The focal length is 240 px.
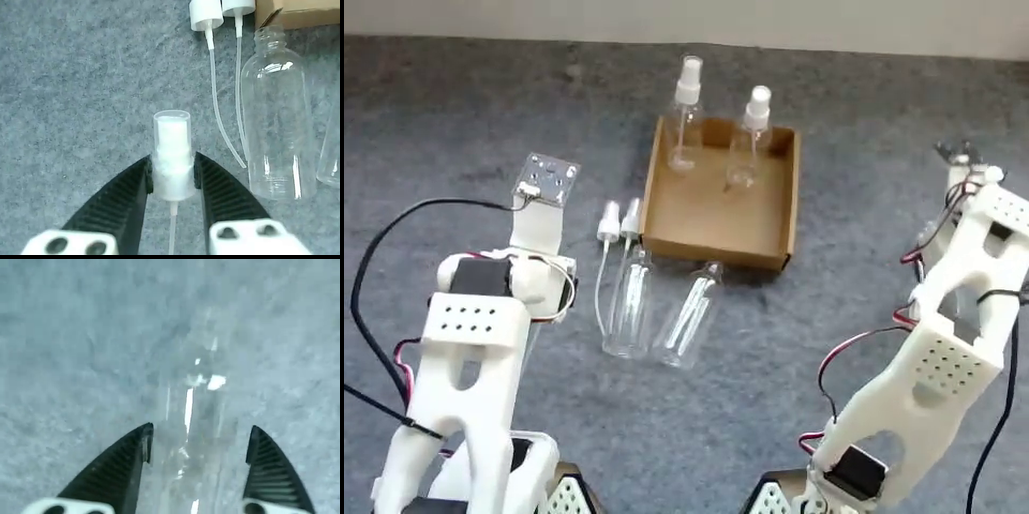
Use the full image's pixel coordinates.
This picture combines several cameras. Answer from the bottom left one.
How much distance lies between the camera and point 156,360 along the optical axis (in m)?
0.129

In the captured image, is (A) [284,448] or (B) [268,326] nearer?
(B) [268,326]

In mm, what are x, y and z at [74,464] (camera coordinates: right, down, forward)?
(-66, 51, 156)

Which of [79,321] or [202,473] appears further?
[202,473]

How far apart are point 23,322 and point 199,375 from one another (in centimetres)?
9.5

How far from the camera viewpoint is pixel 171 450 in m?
0.152

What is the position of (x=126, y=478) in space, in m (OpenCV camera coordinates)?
(-0.018, 0.034, 0.088)

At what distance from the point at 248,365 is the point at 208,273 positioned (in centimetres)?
5.1

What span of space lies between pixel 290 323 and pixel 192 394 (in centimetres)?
6.2

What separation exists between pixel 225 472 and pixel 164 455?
42mm

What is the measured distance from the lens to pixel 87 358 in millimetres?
129

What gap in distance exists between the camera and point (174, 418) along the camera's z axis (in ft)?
0.470

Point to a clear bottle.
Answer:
(194, 414)

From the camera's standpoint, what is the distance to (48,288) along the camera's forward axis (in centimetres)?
11.5

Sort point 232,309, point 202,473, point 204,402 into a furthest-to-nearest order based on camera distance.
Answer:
point 202,473
point 204,402
point 232,309

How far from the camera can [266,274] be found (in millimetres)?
111

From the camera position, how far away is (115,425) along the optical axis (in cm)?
14.5

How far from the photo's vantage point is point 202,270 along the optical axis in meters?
0.111
